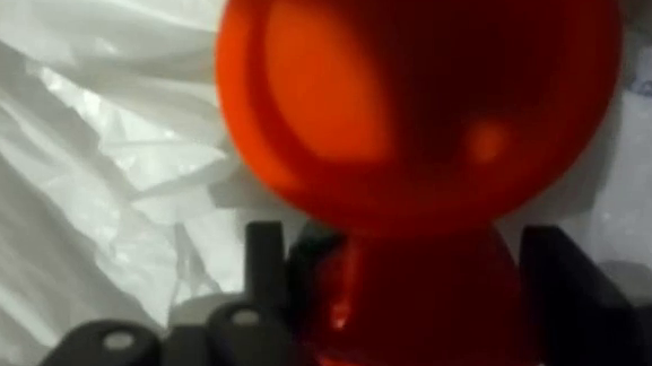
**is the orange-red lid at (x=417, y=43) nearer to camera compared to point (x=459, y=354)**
yes

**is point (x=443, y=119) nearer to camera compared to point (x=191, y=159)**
yes

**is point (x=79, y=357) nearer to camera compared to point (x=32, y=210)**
yes

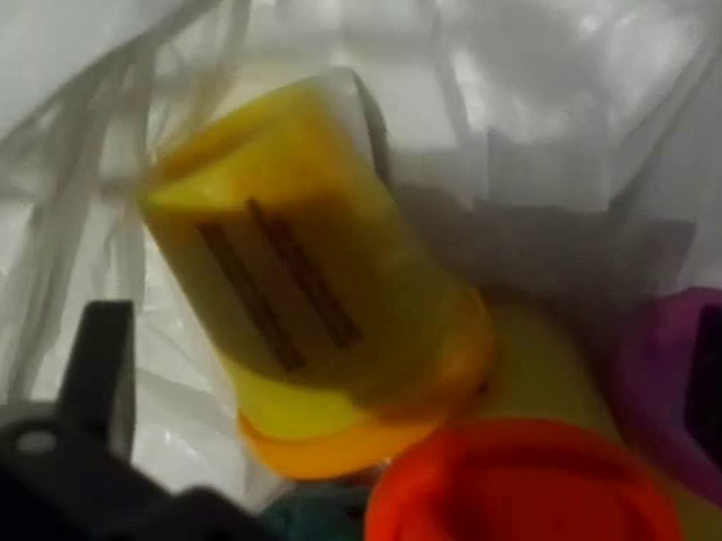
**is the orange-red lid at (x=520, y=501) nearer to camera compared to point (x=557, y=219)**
yes

